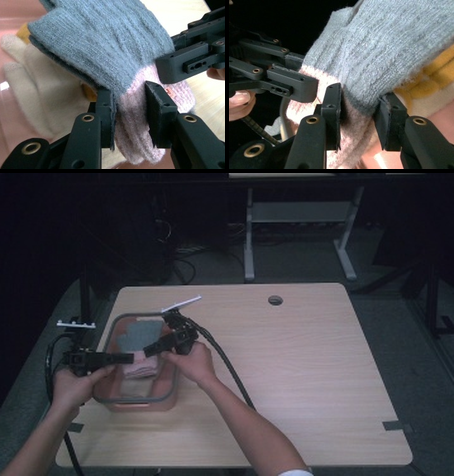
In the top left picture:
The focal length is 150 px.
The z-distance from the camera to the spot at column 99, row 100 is 8.1 cm.
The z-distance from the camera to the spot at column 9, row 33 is 20.1 cm.
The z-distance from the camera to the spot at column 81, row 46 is 9.0 cm.
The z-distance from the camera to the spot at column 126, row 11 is 12.8 cm.
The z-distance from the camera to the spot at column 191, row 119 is 7.2 cm.
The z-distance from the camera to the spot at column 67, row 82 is 18.1 cm.
